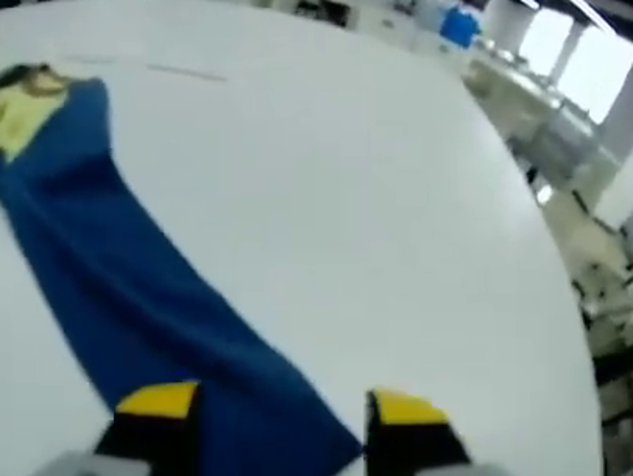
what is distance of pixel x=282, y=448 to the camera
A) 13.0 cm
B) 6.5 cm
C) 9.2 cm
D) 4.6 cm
A)
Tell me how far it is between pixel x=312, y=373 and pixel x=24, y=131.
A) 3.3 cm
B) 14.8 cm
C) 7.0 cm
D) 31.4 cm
D)
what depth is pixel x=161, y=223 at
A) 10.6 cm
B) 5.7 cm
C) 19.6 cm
C)
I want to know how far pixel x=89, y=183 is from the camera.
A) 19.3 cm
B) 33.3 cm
A)
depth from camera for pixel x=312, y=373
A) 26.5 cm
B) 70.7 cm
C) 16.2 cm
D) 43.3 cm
C)
